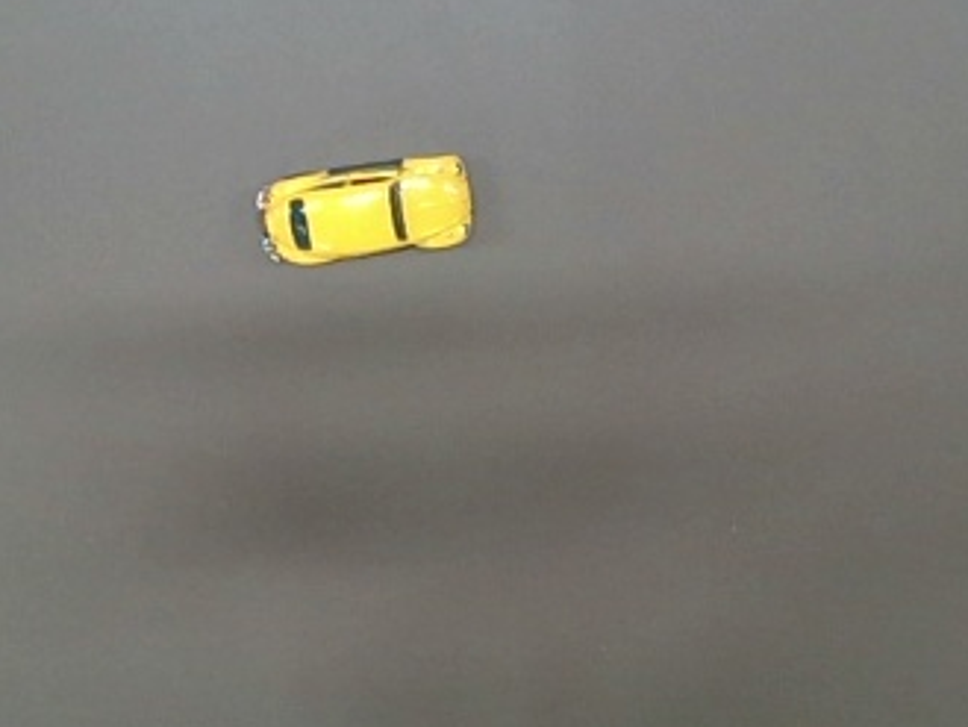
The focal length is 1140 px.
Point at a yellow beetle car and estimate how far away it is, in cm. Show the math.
Position in the image: (345, 213)
Edges: (259, 224), (472, 197)
Size in pixels = √((472 - 259)² + (224 - 197)²) = 215 px
Actual size ≈ 11.0 cm
Distance = focal length × actual size / size in pixels = 1140 × 11.0 / 215 = 58.3 cm
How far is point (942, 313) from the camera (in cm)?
61.9
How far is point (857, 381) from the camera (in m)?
0.628
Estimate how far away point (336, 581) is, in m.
0.656
